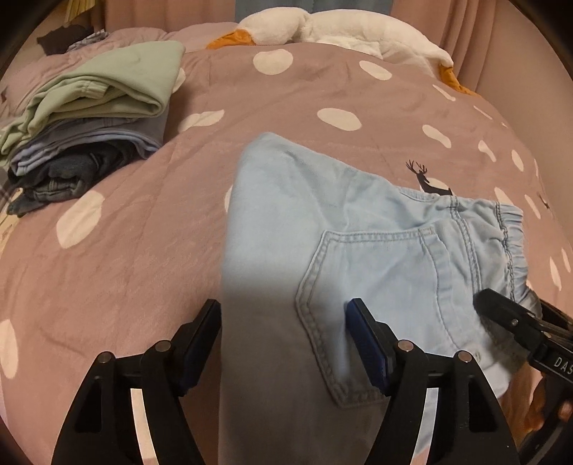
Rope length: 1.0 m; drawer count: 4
Between the spot at (x=414, y=104) and the spot at (x=204, y=230), which is nearer the lens? Answer in a sentence.
=> Looking at the spot at (x=204, y=230) and the spot at (x=414, y=104), what sits nearer the lens is the spot at (x=204, y=230).
Is the mauve polka-dot duvet at (x=322, y=89) less than 50 cm away from where the picture was taken?
=> yes
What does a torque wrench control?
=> How tightly a fastener is turned
Distance of the spot at (x=282, y=268) from camera < 20 cm?
=> yes
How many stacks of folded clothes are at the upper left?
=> There is one stack.
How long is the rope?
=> 1.0 m
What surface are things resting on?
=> A bed with a spotted cover
Let me know the depth of the spot at (x=126, y=305). Measure in cm. Round it. Tell me briefly.
=> The depth of the spot at (x=126, y=305) is 12 cm.
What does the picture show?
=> A black gripper is in front of light blue denim clothing on a spotted bed, with a stack of folded clothes at the upper left.
